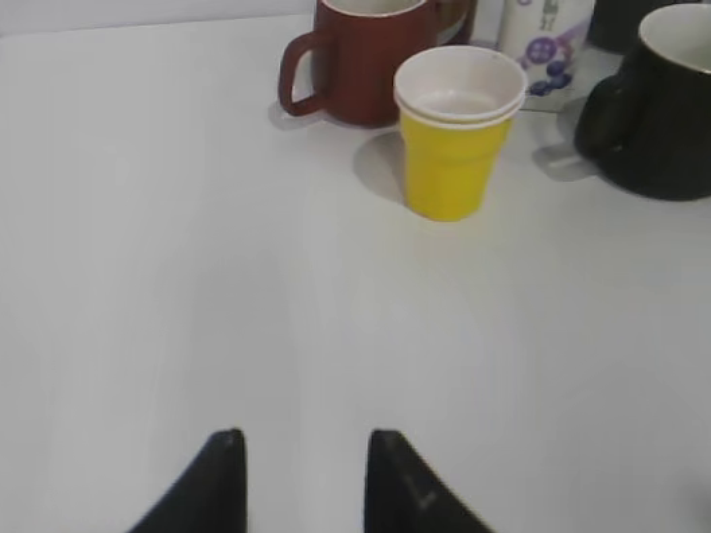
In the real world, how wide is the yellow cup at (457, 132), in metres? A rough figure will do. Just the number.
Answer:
0.06
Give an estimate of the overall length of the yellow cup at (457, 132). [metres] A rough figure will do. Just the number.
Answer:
0.10
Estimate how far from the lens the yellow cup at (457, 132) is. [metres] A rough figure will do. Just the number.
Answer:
0.36
